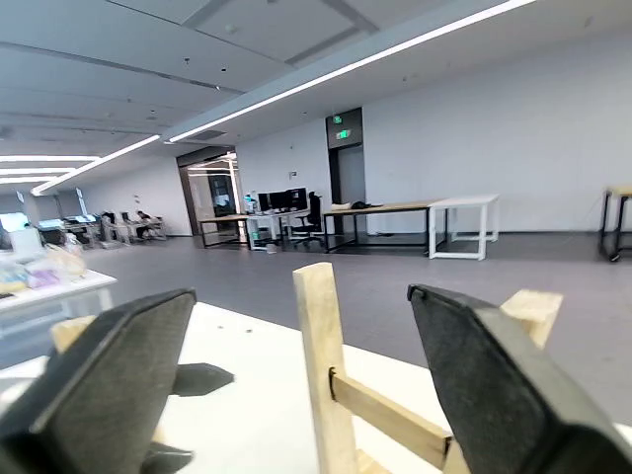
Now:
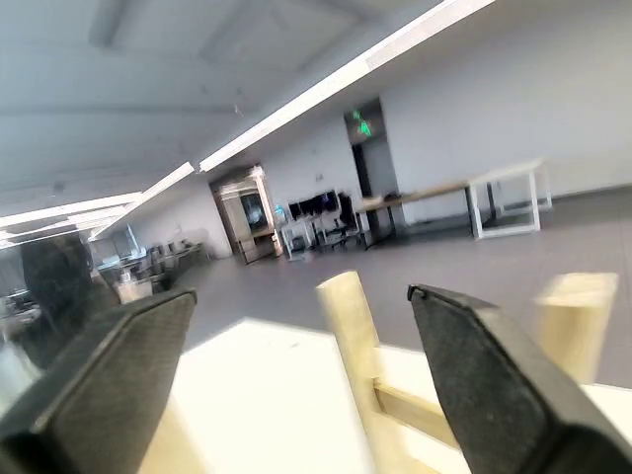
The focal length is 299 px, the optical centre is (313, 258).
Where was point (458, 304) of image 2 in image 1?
on the gripper
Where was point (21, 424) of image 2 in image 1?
on the gripper
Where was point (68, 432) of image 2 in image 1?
on the gripper
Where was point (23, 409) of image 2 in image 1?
on the gripper
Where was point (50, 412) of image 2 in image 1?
on the gripper
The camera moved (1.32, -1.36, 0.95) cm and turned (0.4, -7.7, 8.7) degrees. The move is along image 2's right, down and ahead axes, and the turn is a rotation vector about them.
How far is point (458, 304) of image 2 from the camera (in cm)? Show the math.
Same point in image 1: it moves with the camera, so can't triangulate
Depth by eye ≈ 7.4 cm
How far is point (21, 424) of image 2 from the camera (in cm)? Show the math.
Same point in image 1: it moves with the camera, so can't triangulate
Depth by eye ≈ 4.8 cm
